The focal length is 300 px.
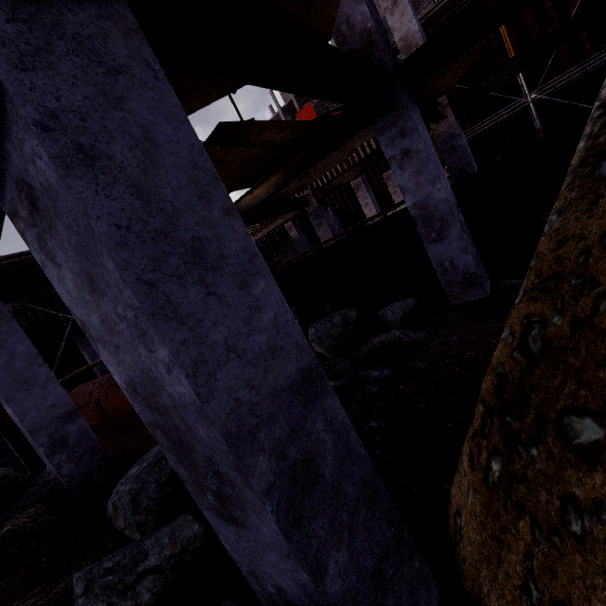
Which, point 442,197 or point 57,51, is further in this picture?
point 442,197

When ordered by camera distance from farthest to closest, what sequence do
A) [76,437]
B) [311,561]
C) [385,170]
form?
[385,170], [76,437], [311,561]

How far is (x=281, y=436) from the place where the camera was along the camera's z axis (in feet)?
4.02

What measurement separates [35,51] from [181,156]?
48 cm

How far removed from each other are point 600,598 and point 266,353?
168cm

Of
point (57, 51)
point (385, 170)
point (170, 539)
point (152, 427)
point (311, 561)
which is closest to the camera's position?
point (57, 51)

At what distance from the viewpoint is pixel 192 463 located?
4.25 ft

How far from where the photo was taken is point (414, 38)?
807cm

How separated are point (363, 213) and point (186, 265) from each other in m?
24.0

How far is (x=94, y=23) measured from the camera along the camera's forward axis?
3.66ft

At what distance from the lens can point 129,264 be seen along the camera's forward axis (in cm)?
97

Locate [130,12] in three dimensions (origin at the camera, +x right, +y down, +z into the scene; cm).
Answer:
(-71, -119, 125)

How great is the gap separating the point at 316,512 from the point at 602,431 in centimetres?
122

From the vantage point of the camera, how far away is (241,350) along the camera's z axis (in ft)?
3.93

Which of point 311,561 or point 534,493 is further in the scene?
point 534,493

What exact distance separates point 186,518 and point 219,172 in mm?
4752

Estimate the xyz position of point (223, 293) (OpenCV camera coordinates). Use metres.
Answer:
(-0.32, -0.04, 1.21)

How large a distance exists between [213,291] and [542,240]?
173 cm

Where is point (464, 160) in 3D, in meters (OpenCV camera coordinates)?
(4.57, -4.03, 8.57)

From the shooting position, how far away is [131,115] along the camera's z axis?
1123 millimetres

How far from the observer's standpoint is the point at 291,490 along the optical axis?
1189mm

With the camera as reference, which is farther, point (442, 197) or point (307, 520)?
point (442, 197)

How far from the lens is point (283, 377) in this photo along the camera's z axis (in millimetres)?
1318
